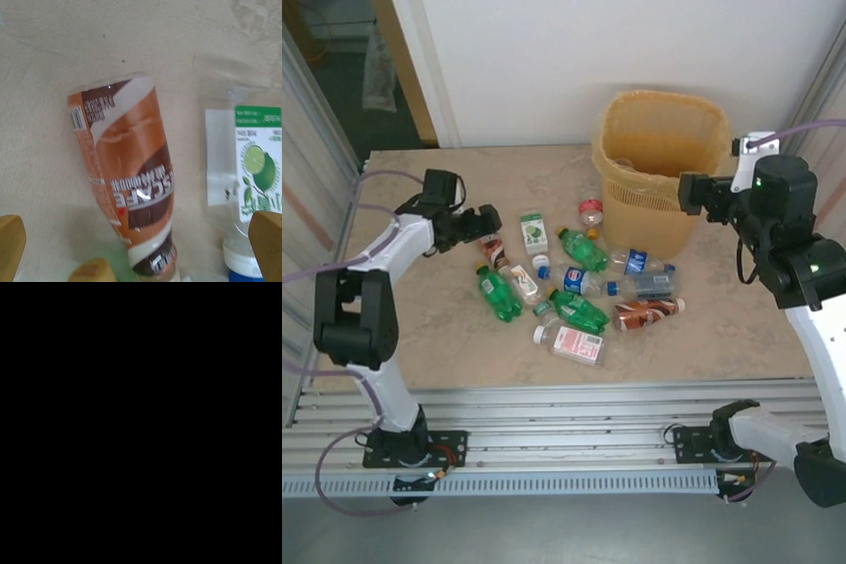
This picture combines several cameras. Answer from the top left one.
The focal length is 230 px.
[request] Along the approach axis only, how far from the fingertips to the brown-labelled bottle located at x=130, y=188?
A. 77 millimetres
B. 158 millimetres
C. 38 millimetres
[reply] C.
